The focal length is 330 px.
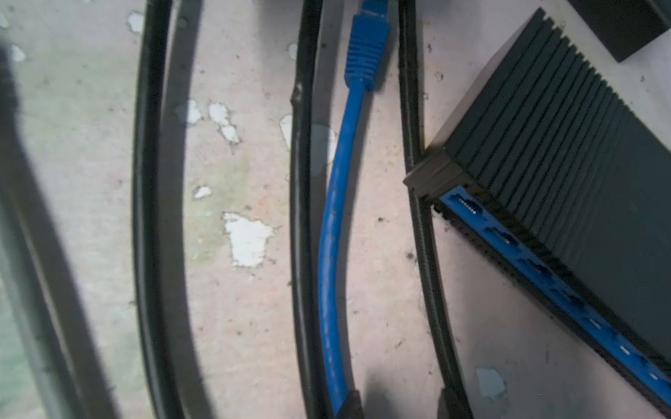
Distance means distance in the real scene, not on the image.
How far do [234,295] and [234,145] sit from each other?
0.146ft

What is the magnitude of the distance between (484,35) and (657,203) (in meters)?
0.089

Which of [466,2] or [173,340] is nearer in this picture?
[173,340]

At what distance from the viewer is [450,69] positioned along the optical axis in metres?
0.127

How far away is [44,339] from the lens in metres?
0.095

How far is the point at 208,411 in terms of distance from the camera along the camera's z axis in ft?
0.332

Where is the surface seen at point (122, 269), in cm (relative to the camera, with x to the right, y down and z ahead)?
(-5.9, 1.6, 10.6)

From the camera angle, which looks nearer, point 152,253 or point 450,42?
point 152,253

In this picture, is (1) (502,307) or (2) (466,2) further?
(2) (466,2)

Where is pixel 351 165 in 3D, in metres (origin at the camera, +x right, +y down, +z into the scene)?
(0.007, -0.014, 0.117)

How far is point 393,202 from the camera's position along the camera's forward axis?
0.116 m

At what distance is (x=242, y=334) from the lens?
10.5 cm

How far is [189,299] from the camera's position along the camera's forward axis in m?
0.106

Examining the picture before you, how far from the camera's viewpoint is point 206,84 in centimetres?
11.7

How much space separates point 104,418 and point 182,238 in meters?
0.048

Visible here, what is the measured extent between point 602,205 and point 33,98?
170 millimetres

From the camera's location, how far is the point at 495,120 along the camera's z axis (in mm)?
88

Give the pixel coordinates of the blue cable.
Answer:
[333, 242]
